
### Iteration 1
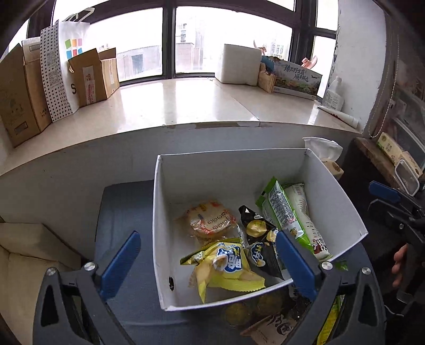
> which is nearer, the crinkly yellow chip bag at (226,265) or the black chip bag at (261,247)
crinkly yellow chip bag
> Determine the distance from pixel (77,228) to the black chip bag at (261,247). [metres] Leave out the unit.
0.587
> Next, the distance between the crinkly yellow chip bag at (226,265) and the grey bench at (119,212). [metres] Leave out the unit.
0.250
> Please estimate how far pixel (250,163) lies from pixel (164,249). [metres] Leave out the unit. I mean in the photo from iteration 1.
0.197
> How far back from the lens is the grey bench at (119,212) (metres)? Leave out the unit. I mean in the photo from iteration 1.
0.300

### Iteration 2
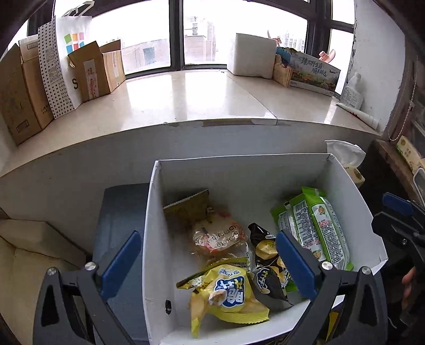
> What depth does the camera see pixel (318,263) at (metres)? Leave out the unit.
0.066
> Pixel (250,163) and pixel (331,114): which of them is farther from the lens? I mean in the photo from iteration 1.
pixel (331,114)
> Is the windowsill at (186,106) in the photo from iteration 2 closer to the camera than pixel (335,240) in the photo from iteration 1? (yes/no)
no
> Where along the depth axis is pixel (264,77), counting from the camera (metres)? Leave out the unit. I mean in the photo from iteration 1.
0.529
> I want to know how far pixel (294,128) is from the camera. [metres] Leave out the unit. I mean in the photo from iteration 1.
0.357
